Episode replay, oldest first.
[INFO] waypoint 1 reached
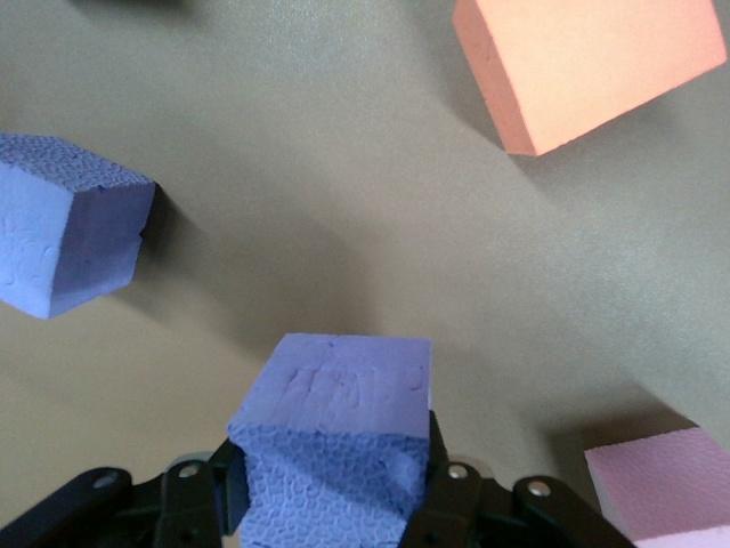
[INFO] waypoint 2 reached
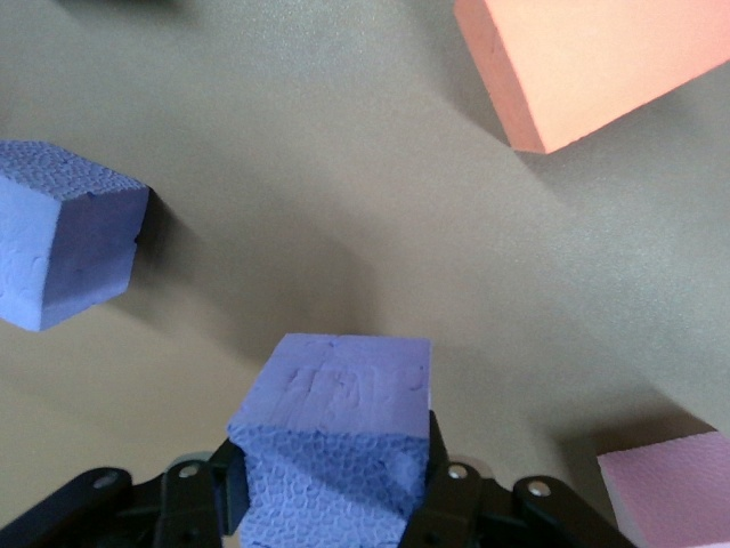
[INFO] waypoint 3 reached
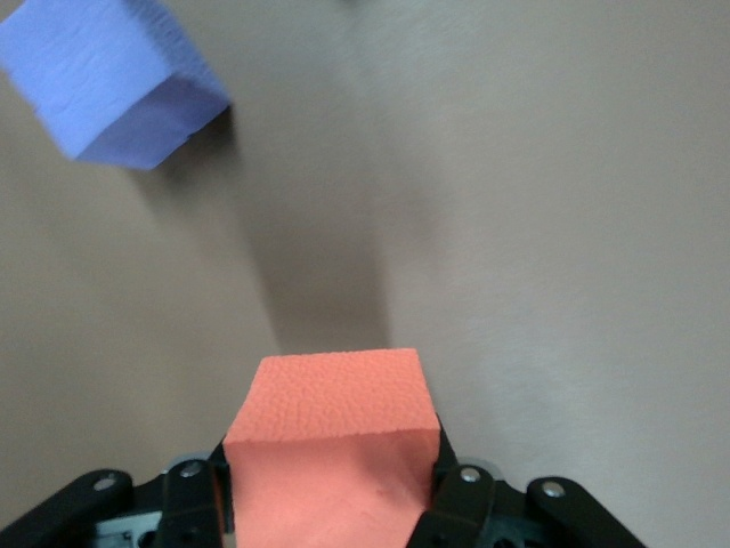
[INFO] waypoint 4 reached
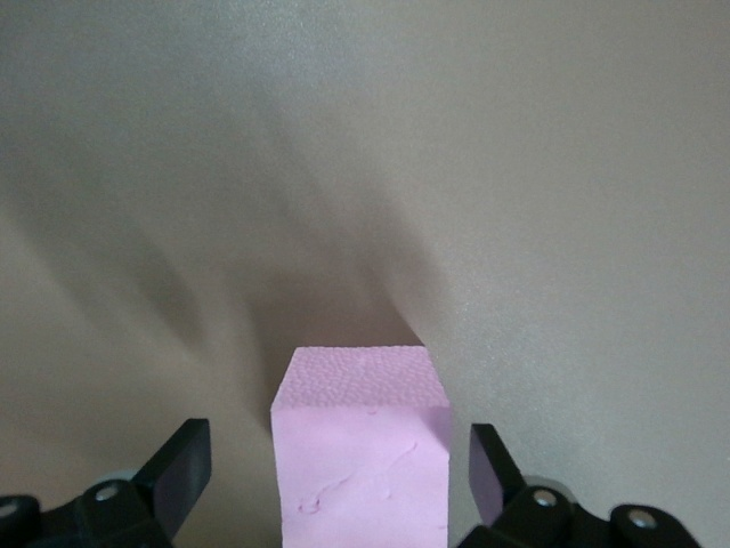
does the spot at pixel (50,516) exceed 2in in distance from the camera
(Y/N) Y
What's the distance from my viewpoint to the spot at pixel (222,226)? 7.5in
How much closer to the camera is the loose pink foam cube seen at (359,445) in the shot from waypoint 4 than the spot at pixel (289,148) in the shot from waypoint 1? 2.5in
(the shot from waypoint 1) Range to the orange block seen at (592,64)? 5.3in
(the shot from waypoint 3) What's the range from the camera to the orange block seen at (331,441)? 4.6in
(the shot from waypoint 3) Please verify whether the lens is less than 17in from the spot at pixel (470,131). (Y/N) Y
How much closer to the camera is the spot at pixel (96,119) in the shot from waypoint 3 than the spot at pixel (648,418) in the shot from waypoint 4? 1.2in
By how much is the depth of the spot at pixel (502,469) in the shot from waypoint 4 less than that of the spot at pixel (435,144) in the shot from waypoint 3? 4.0in
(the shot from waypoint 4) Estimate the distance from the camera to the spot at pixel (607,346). 8.0in
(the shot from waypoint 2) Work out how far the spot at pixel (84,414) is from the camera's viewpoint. 10.4in
